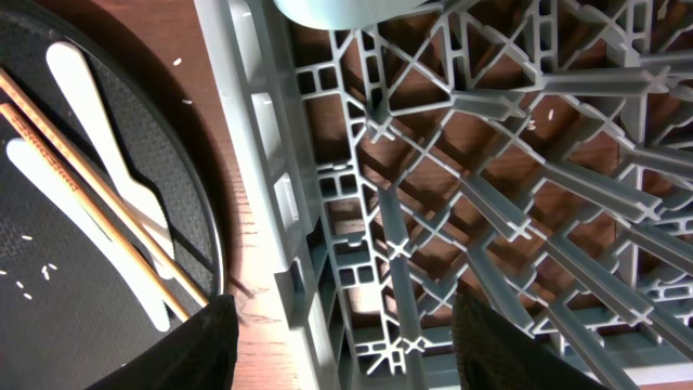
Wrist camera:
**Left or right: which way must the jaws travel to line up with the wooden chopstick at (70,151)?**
Left, I think.

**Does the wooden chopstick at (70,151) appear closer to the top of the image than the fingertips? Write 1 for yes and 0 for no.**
1.

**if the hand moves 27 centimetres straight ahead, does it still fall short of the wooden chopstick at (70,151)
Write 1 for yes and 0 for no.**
0

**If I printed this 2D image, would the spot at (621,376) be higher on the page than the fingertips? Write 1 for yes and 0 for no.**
0.

